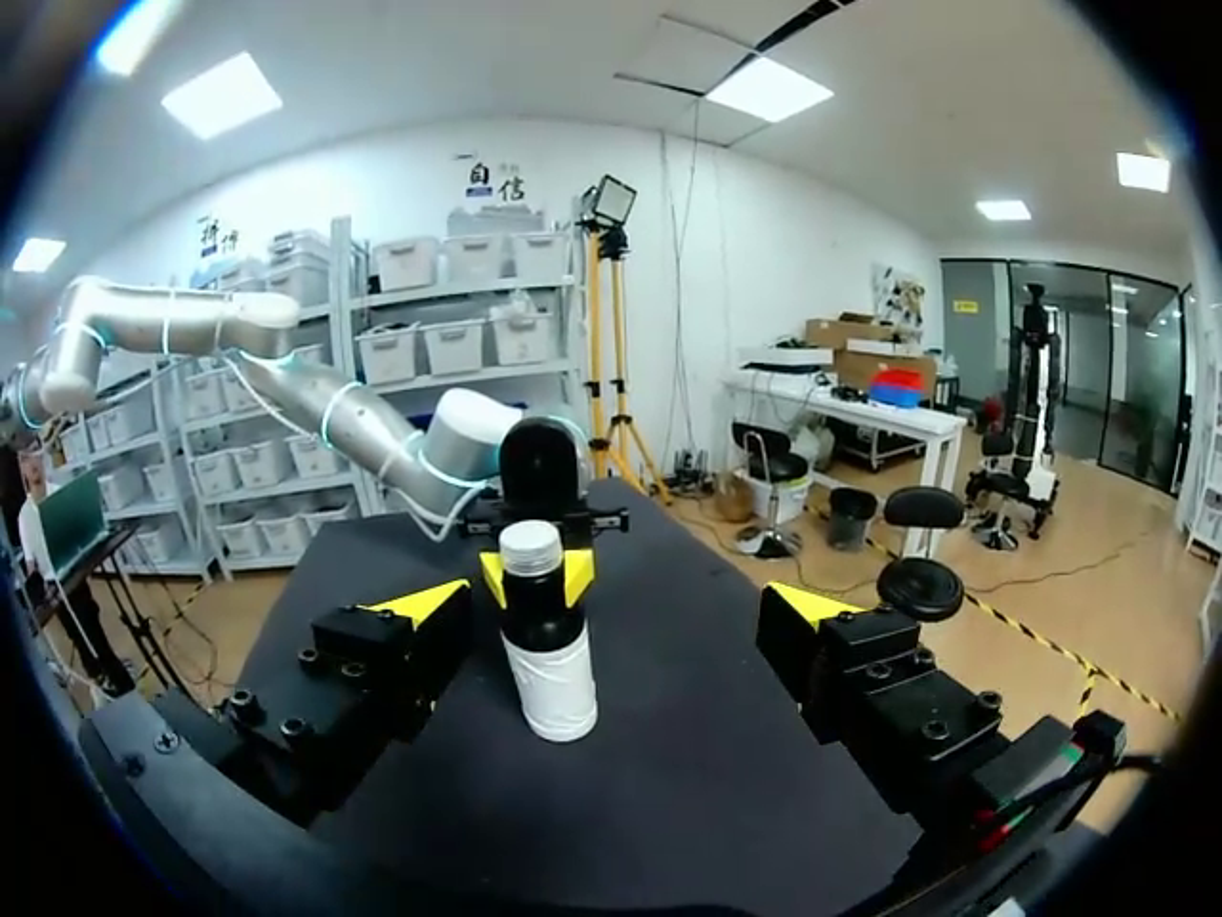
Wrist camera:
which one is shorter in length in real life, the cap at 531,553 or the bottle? cap
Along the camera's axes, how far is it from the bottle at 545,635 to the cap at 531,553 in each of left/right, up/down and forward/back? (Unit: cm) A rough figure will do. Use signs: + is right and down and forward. (0, -6, -1)
